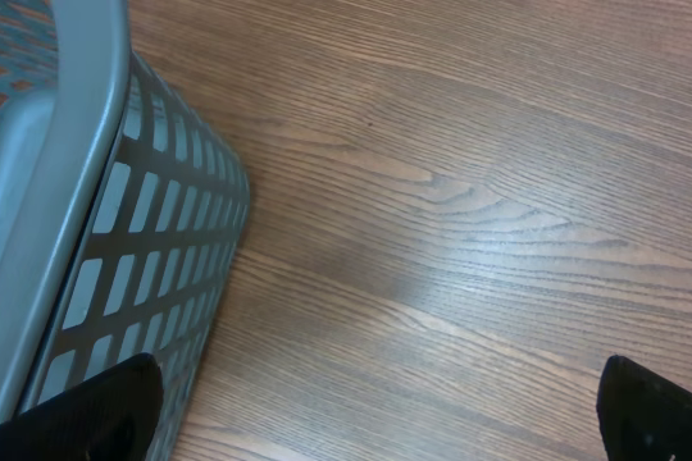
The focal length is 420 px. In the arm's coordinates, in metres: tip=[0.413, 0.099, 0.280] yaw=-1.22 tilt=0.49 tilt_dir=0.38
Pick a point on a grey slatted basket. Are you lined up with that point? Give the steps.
Grey slatted basket: pixel (118, 219)
Where the gripper would land: (378, 280)
Error right in the picture: about -0.103 m
Error up in the picture: about 0.040 m
Picture right, in the arm's axes = (cos(yaw), sin(yaw)) = (cos(-1.22), sin(-1.22)) = (0.344, -0.939)
Picture up, in the arm's axes = (-sin(yaw), cos(yaw)) = (0.939, 0.344)
Move = error right * picture right + error up * picture up = -0.103 * (0.344, -0.939) + 0.040 * (0.939, 0.344) = (0.002, 0.110) m
New position = tip + move = (0.413, 0.099) + (0.002, 0.110) = (0.415, 0.209) m
Length of the move = sqrt(0.002^2 + 0.110^2) = 0.110 m
Lined up (within 0.02 m)? 0.110 >= 0.02, so no
